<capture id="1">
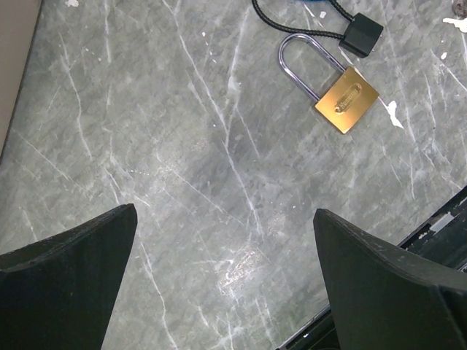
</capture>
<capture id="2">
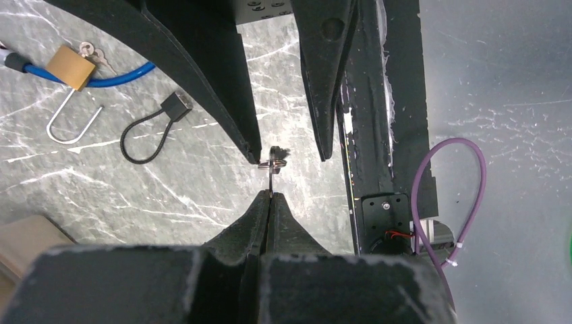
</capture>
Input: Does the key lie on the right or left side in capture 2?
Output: Left.
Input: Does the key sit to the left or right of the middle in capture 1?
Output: Right.
